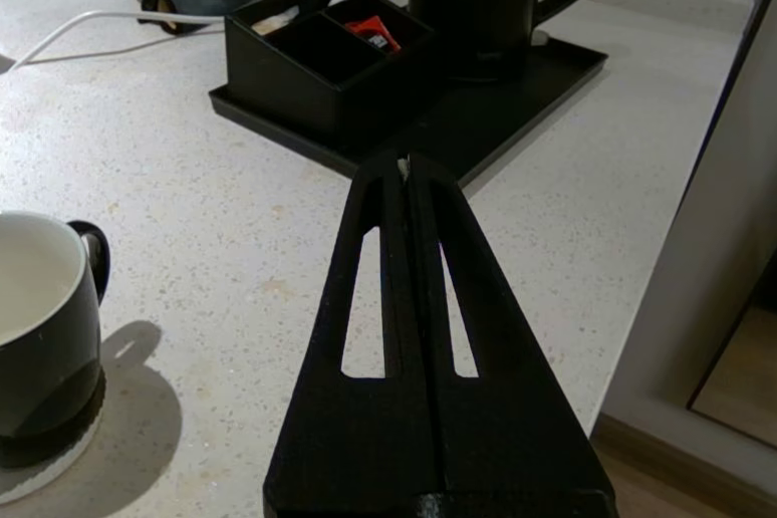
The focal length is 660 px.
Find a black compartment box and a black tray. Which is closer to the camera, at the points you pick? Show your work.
Black compartment box: at (342, 88), depth ~ 49.8 cm
Black tray: at (481, 113), depth ~ 59.5 cm
Comparison: 49.8 < 59.5
Closer to the camera: black compartment box
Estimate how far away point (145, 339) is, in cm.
38.0
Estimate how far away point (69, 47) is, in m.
0.678
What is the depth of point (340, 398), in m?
0.079
